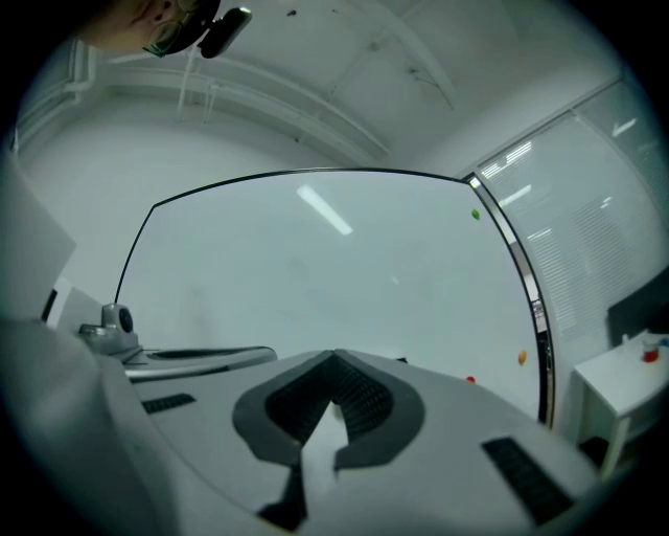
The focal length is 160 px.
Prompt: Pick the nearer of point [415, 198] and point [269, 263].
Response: Between point [415, 198] and point [269, 263], the one that comes first in depth is point [269, 263].

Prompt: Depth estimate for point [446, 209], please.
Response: As far as I can tell, point [446, 209] is 359 millimetres from the camera.

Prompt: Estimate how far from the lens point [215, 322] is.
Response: The estimated depth of point [215, 322] from the camera is 228 millimetres.

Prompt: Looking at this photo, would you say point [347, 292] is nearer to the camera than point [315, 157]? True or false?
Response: True.

